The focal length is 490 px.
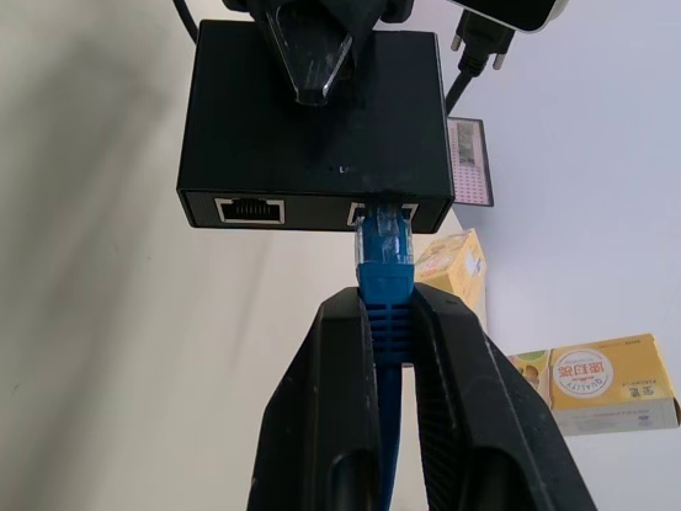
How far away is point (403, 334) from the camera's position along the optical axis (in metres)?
0.091

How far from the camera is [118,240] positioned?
205mm

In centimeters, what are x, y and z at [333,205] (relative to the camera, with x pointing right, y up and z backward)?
(-0.2, 1.1, -10.7)

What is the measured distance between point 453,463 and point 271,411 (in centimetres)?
2.5

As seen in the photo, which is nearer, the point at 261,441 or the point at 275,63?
the point at 261,441

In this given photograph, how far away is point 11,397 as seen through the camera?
152 millimetres

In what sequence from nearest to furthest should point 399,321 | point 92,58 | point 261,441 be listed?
point 261,441
point 399,321
point 92,58

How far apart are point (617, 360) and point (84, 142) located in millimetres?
452

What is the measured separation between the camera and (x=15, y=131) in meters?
0.175

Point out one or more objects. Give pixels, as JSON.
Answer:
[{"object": "blue Ethernet cable", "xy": [386, 266]}]

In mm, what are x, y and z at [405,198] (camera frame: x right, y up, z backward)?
(14, 12, -106)

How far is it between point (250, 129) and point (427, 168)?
1.59 inches

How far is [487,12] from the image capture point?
6.74 inches

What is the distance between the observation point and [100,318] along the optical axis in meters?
0.188

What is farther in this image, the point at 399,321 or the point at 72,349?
the point at 72,349

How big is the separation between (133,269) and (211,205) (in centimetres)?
11.8

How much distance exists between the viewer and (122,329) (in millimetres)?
195

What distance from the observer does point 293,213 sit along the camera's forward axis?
0.111 m
